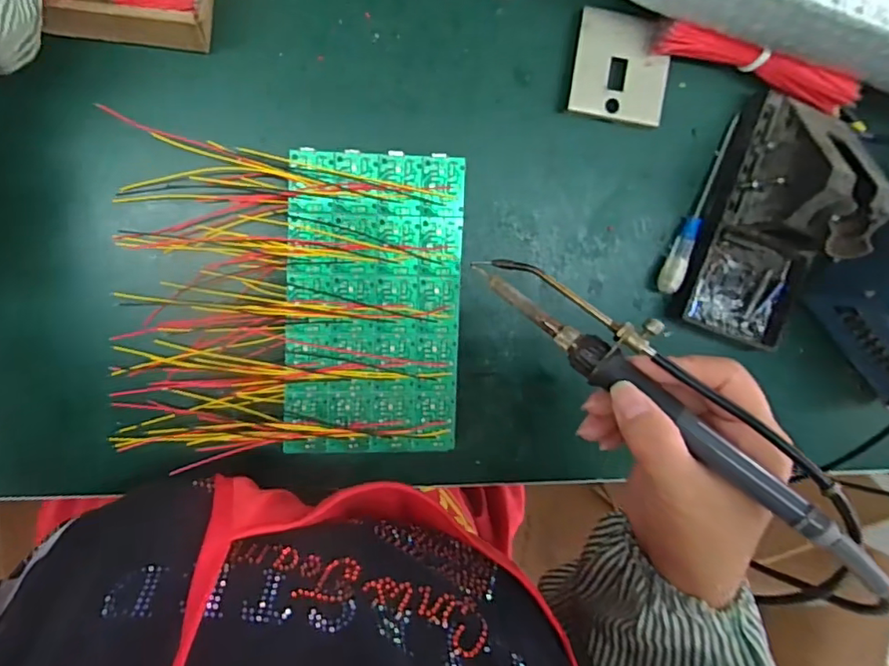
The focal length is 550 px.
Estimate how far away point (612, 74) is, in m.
0.349
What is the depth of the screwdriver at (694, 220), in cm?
36.7
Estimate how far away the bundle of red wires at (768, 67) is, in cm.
34.9
